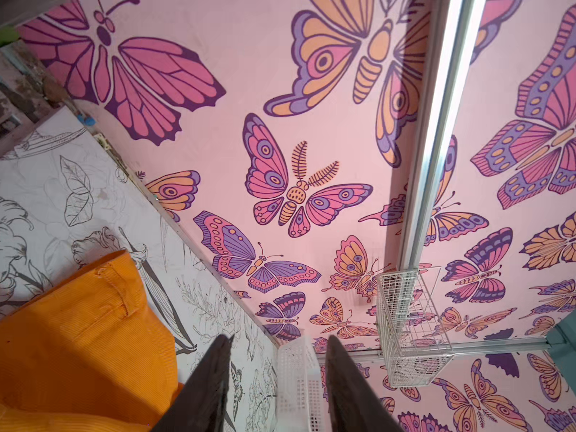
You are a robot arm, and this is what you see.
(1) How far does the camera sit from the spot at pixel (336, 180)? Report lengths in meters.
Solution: 0.380 m.
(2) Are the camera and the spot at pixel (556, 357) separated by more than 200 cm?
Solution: No.
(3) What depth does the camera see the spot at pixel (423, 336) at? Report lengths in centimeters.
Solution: 89.0 cm.
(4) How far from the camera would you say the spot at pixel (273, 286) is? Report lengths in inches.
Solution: 24.1 in.
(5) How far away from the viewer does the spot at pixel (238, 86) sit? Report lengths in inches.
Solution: 10.7 in.
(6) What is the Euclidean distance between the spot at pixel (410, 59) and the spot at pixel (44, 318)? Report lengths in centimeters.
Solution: 40.4 cm.
